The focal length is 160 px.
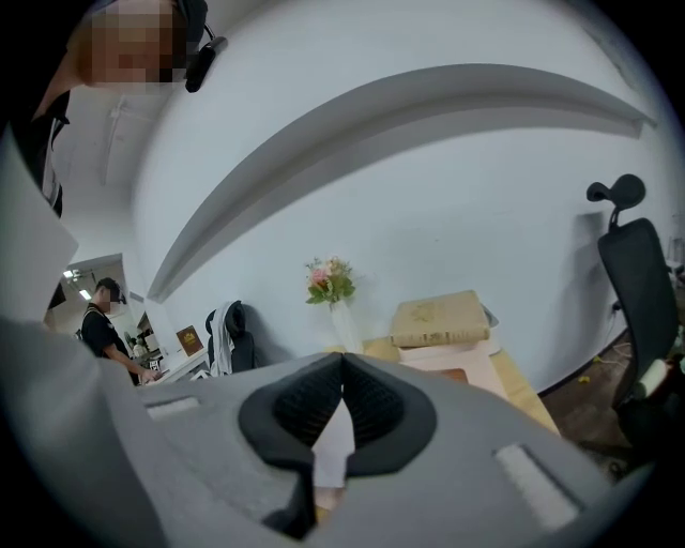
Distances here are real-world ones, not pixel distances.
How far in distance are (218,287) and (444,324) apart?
1087mm

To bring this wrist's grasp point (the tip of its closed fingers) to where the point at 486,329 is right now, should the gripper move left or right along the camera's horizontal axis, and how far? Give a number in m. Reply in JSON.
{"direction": "right", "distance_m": 0.293}

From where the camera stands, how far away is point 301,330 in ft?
2.25

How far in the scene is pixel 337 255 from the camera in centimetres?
56.6

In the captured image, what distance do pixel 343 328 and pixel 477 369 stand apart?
1.270 ft

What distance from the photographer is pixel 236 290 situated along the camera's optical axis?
76.9 centimetres

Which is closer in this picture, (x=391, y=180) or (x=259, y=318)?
(x=391, y=180)

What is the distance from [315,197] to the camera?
0.55 meters

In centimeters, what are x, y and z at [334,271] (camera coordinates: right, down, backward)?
(-2.6, -0.4, -47.0)

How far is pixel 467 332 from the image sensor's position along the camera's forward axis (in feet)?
0.89

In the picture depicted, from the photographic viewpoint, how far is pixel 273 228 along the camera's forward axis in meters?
0.62

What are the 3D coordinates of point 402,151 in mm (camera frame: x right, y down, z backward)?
(193, -393, -432)

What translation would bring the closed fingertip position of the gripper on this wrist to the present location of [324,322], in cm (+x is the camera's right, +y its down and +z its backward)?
(-6.8, 15.1, -53.2)

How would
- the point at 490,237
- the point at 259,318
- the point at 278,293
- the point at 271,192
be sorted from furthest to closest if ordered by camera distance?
1. the point at 259,318
2. the point at 278,293
3. the point at 271,192
4. the point at 490,237

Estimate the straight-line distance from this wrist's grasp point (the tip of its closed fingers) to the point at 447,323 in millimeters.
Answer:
322

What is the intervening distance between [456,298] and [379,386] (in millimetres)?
425

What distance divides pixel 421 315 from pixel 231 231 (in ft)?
2.89

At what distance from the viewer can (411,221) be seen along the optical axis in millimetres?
473

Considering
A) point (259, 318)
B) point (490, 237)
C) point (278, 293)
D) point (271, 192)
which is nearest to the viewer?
point (490, 237)

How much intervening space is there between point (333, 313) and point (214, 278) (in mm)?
803

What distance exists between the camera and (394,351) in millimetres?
477

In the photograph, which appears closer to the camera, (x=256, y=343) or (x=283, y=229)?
(x=283, y=229)

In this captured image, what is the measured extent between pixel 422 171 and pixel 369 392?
573 mm

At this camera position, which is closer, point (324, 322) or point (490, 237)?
point (490, 237)

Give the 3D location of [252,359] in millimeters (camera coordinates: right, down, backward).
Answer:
(-358, 339, -540)

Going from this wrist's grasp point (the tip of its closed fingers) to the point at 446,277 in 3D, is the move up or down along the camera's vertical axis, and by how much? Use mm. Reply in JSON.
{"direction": "up", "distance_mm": 37}

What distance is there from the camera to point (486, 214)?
396mm
